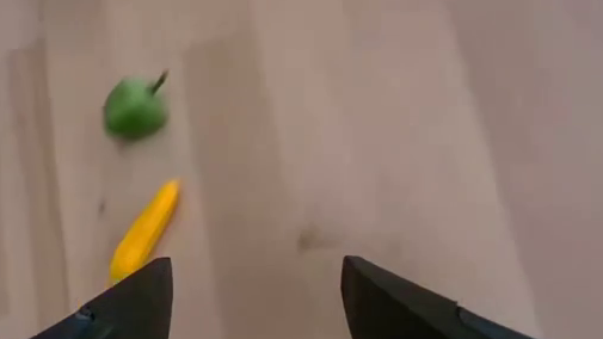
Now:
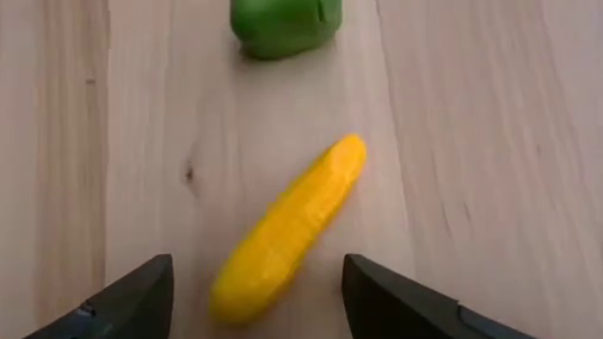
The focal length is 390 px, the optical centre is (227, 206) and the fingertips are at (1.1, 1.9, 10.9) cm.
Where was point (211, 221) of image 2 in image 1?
[114, 231]
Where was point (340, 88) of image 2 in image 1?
[169, 152]
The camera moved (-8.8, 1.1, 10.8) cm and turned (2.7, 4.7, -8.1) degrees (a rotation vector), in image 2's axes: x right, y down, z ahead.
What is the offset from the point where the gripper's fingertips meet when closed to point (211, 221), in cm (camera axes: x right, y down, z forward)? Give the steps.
Match in image 1: (114, 231)
Lens distortion: small
With the camera's turn undone = (114, 231) rotated by (-2.7, -4.7, 8.1) degrees = (74, 231)
Disparity in x = 74 - 211 = -137 px
Pixels from centre = 74 - 227 = -153 px
Depth = (focal length * move right - pixels from centre * move ahead) / disparity = (390 * (-8.8) - (-153) * 10.8) / (-137) = (-3432 - (-1652.4)) / (-137) = -1779.6 / (-137) = 13.0 cm
Right of the camera = (x - centre x) * depth / focal length = (211 - 227) * 13.0 / 390 = -0.5 cm
Down from the camera = (y - centre y) * depth / focal length = (221 - 206) * 13.0 / 390 = 0.5 cm
Offset = (right, down, depth) - fingertips = (-0.5, 0.5, 13.0) - (1.1, 1.9, 10.9) = (-1.6, -1.4, 2.1) cm
Between the fingers? no
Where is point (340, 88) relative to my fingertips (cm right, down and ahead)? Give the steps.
Match in image 1: (169, 152)
Lens distortion: small
With the camera's turn undone = (169, 152) rotated by (-2.7, -4.7, 8.1) degrees = (143, 160)
Disparity in x = 143 - 340 = -197 px
Pixels from centre = 143 - 227 = -84 px
Depth = (focal length * move right - pixels from centre * move ahead) / disparity = (390 * (-8.8) - (-84) * 10.8) / (-197) = (-3432 - (-907.2)) / (-197) = -2524.8 / (-197) = 12.8 cm
Right of the camera = (x - centre x) * depth / focal length = (340 - 227) * 12.8 / 390 = 3.7 cm
Down from the camera = (y - centre y) * depth / focal length = (88 - 206) * 12.8 / 390 = -3.9 cm
Offset = (right, down, depth) - fingertips = (3.7, -3.9, 12.8) - (1.1, 1.9, 10.9) = (2.6, -5.8, 1.9) cm
Between the fingers? no
